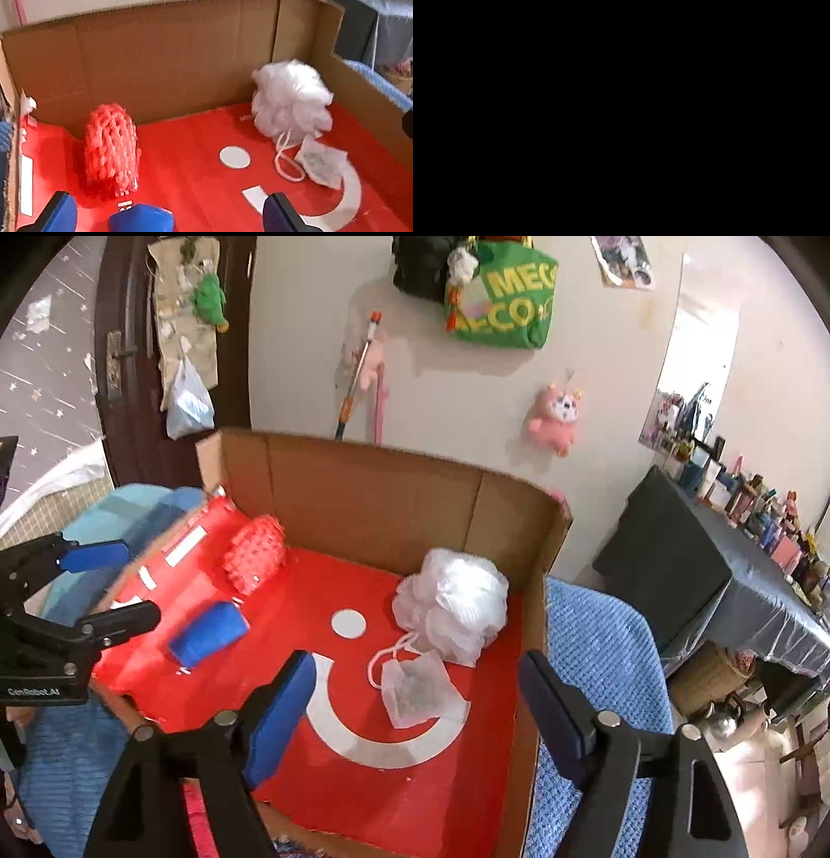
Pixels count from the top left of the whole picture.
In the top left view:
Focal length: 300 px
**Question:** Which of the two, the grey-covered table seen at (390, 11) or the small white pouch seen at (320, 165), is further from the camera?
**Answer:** the grey-covered table

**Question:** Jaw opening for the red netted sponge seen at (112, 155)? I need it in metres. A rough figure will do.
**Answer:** roughly 0.05 metres

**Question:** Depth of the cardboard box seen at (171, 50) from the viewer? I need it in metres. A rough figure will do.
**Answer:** roughly 0.29 metres

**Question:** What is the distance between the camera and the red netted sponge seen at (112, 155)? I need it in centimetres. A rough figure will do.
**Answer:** roughly 24 centimetres

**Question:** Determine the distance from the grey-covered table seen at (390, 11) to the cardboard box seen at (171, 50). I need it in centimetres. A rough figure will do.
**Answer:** roughly 87 centimetres

